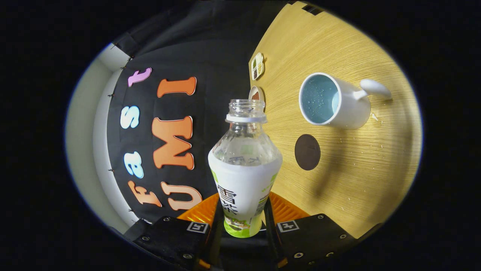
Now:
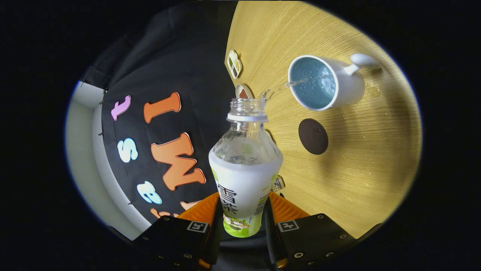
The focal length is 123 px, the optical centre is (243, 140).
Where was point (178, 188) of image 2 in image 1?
[164, 168]
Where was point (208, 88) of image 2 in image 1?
[226, 82]
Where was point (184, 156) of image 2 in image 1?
[181, 137]
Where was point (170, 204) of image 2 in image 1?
[150, 181]
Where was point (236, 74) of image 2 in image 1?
[256, 76]
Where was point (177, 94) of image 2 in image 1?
[195, 79]
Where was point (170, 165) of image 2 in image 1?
[164, 143]
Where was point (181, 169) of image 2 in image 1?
[174, 149]
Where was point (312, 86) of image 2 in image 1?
[320, 104]
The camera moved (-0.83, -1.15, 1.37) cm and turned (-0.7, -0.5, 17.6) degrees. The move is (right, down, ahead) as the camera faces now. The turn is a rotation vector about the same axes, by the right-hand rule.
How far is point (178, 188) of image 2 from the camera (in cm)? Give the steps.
Same point in image 1: (164, 168)
Lens distortion: too large to triangulate
Depth by eye: about 66.8 cm
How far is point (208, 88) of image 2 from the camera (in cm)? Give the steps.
Same point in image 1: (226, 82)
Lens distortion: too large to triangulate
Depth by eye: about 73.3 cm
